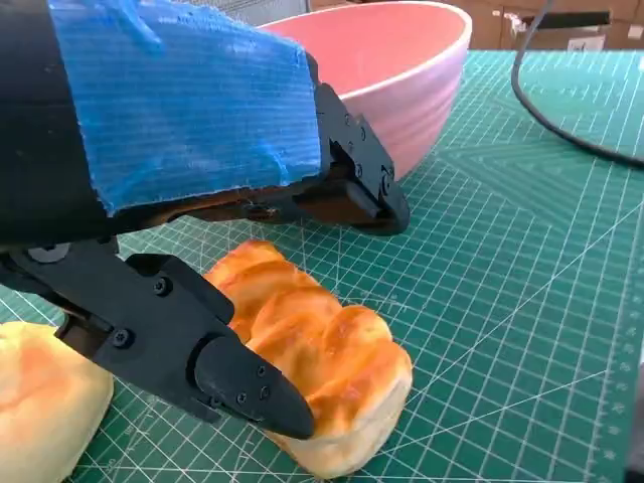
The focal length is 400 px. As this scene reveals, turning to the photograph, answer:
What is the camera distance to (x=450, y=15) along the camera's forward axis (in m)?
0.240

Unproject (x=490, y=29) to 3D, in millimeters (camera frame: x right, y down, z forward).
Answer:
(887, -1121, 2044)

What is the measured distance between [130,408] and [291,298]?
0.098m

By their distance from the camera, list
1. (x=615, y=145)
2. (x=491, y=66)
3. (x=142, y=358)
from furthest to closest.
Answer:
(x=491, y=66) → (x=615, y=145) → (x=142, y=358)

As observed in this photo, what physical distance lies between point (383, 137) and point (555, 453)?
0.145m

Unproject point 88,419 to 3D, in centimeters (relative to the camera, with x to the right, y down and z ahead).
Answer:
(-9.9, 7.4, 16.6)

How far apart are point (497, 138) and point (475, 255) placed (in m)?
0.131

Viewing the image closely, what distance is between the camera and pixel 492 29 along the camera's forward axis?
2038 mm

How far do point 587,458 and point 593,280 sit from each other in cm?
8.6

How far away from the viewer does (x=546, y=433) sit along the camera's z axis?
0.139 metres

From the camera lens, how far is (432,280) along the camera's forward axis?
203 mm

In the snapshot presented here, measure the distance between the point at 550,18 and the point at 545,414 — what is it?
5.737 ft

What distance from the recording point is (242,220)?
0.903ft

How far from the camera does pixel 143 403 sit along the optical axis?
0.587ft

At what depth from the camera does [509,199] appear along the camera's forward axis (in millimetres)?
240

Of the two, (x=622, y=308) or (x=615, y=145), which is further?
(x=615, y=145)

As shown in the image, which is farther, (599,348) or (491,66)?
(491,66)

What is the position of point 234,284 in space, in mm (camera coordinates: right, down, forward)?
(-34, 16, 156)

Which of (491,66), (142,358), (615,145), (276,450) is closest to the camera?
(142,358)

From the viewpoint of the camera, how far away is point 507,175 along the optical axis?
25.9 cm

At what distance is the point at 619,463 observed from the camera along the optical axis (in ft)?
0.423

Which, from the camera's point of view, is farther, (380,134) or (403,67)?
(403,67)
